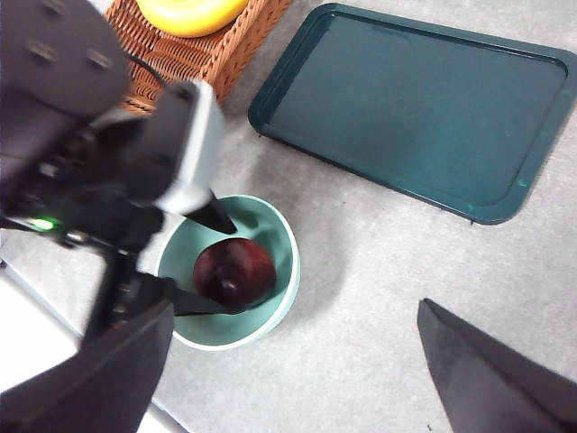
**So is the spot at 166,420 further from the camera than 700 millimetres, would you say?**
no

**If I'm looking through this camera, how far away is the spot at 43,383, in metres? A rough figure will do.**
0.08 metres

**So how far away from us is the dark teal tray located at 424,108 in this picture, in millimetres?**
359 millimetres

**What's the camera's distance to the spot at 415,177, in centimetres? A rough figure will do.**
34 centimetres

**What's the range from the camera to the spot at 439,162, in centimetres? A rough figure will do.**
34 centimetres

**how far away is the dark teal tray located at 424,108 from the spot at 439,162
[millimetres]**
56 millimetres

